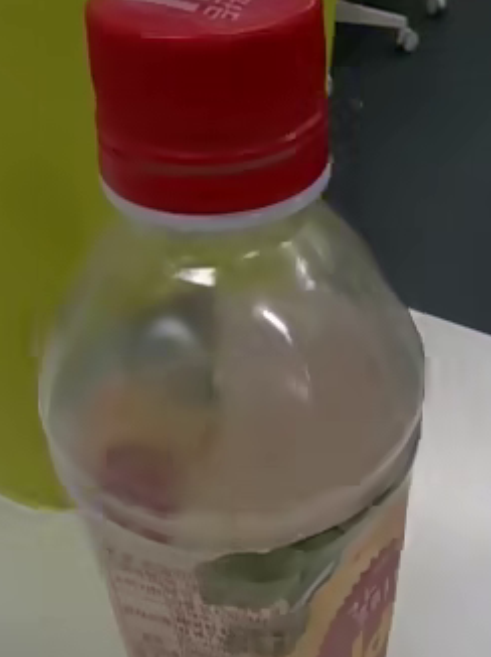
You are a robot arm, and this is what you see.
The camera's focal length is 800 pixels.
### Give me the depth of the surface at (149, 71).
9.1 centimeters.

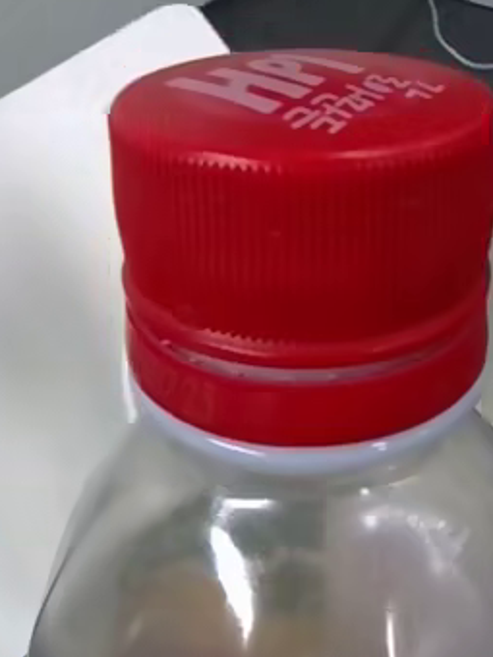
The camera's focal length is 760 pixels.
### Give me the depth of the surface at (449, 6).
170.3 centimeters.

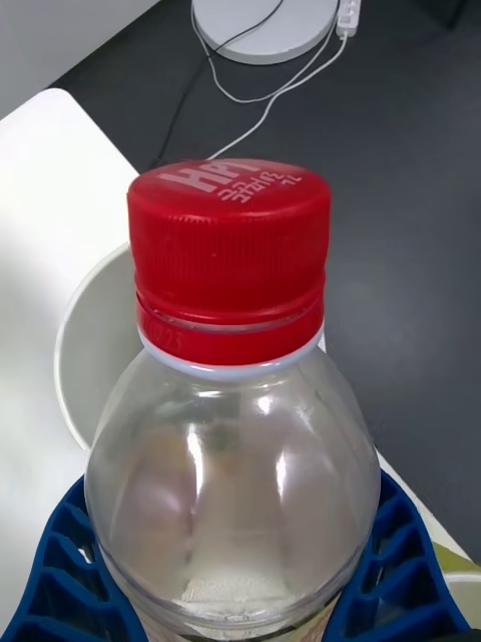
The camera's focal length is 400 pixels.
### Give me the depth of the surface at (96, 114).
150.4 centimeters.

